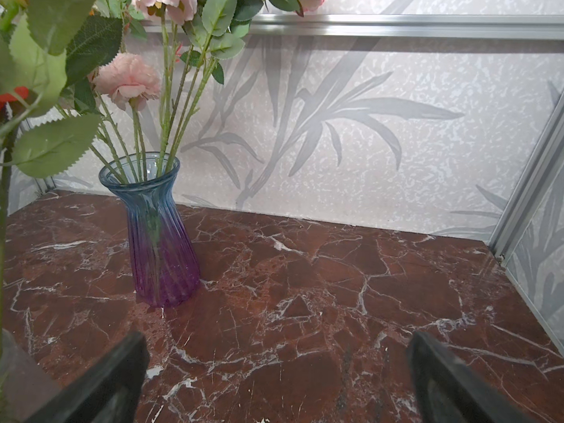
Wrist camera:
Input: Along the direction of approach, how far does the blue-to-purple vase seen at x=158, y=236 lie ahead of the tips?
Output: 25.2 centimetres.
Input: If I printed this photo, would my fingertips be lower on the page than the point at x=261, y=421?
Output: No.
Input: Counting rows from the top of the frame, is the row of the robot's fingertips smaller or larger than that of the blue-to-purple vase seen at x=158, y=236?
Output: Larger.
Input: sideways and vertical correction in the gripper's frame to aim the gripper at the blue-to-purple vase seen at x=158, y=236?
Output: Left: 16.2 centimetres and down: 13.5 centimetres.
